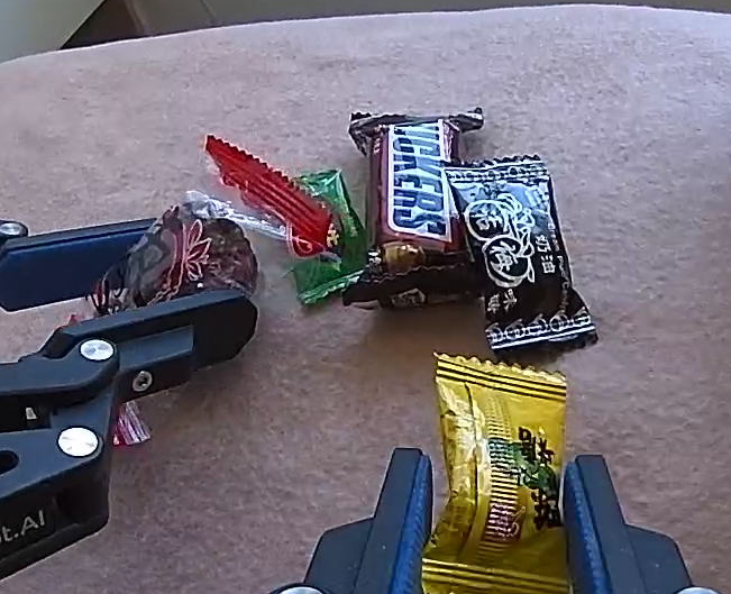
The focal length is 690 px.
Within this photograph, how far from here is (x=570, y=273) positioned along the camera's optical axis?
172 mm

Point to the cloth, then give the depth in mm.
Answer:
[711, 264], 162 mm

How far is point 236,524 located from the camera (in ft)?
0.51

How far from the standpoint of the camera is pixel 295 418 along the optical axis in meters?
0.17

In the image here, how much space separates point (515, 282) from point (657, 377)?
40 mm

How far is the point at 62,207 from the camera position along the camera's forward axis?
0.812 feet

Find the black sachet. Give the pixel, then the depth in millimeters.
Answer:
(526, 253), 158 millimeters

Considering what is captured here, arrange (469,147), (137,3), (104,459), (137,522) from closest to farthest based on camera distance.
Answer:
(104,459) → (137,522) → (469,147) → (137,3)

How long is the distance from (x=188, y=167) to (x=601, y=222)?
14.4 cm

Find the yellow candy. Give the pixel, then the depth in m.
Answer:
(498, 477), 0.113 m

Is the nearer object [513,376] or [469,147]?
[513,376]

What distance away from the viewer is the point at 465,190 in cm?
16.5

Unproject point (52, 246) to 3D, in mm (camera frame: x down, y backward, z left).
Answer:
(-13, -167, 82)

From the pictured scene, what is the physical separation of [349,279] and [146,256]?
55 millimetres

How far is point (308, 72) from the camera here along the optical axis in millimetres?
259

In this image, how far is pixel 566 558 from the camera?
0.365 feet

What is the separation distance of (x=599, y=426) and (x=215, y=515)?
0.09 metres

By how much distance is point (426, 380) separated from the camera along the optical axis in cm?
16.7

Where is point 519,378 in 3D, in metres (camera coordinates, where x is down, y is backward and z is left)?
(0.015, -0.127, -0.029)

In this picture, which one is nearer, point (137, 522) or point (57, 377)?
point (57, 377)
